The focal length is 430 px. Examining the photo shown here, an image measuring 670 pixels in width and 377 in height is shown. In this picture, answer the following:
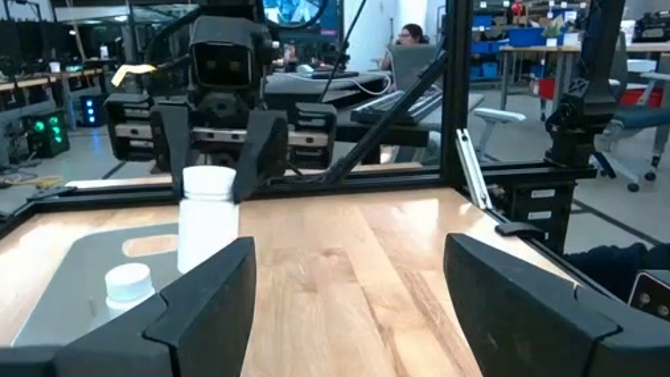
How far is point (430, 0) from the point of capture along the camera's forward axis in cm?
407.0

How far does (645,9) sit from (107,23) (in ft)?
17.05

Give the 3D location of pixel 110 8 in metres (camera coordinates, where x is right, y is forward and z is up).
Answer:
(-2.461, 4.447, 1.968)

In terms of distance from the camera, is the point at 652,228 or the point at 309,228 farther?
the point at 652,228

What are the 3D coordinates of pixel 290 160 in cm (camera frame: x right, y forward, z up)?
(-3.8, 35.6, 2.3)

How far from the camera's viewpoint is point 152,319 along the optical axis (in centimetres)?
6.4

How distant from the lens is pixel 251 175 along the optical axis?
0.30m

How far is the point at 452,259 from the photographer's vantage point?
0.10m

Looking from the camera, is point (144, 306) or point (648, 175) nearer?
point (144, 306)

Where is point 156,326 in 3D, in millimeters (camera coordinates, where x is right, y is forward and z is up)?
(-26, 62, -20)

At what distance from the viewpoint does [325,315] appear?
16.51 inches

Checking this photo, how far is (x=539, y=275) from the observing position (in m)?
0.08

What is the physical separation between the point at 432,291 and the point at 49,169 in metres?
3.82

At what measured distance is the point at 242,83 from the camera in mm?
336

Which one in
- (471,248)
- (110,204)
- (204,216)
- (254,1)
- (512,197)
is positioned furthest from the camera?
(512,197)

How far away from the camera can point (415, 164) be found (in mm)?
841

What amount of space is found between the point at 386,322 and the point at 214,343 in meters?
0.36

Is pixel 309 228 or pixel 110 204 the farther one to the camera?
pixel 110 204

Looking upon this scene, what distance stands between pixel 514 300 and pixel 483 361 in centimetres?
2.0

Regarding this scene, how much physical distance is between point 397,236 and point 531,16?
4884 mm

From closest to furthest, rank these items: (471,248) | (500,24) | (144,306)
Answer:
1. (144,306)
2. (471,248)
3. (500,24)

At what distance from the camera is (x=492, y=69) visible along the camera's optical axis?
14.493 ft

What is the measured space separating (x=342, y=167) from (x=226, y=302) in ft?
2.19
